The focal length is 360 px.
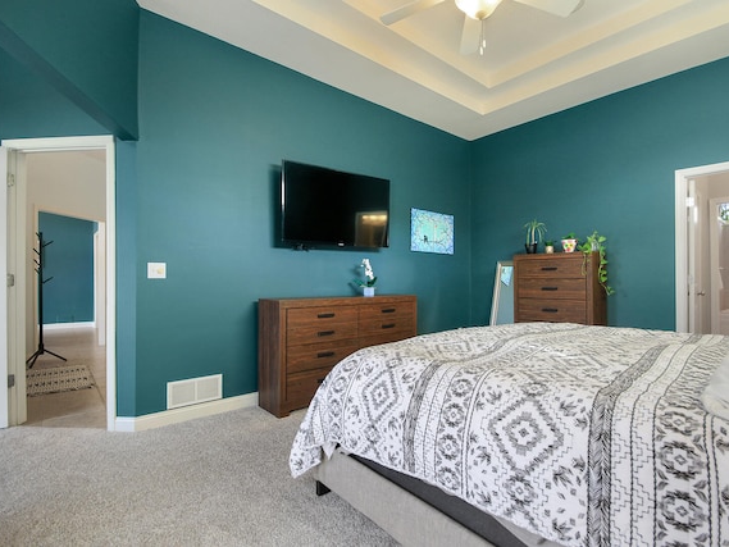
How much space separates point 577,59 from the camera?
331 centimetres

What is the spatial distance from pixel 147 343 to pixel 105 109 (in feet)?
4.93

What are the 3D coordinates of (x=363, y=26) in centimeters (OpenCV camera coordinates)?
(-1, -200, 290)

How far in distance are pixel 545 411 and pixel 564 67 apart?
3736 millimetres

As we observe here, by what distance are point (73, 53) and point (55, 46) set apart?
148mm

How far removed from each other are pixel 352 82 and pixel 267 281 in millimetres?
2061

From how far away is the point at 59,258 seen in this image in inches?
296

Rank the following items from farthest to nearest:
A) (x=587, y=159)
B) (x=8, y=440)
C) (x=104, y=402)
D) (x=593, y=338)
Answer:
1. (x=587, y=159)
2. (x=104, y=402)
3. (x=8, y=440)
4. (x=593, y=338)

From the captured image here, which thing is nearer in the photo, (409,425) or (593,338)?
(409,425)

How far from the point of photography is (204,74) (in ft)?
9.18

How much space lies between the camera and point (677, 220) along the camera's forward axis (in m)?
3.19

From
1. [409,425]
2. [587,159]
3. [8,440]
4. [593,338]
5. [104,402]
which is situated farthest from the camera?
[587,159]

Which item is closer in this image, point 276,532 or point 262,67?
point 276,532

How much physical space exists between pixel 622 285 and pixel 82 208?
716cm

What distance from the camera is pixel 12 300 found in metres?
2.61

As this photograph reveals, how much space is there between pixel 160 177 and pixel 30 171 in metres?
3.55

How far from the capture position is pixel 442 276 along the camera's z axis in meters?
4.48

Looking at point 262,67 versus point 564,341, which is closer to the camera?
point 564,341

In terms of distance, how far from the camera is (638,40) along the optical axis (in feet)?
9.80

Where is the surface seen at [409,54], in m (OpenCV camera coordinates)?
(0.41, -2.01, 3.28)

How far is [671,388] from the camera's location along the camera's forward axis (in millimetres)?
968

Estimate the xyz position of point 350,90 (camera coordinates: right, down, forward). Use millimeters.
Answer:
(-136, -1835, 3607)

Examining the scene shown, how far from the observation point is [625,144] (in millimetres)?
3527
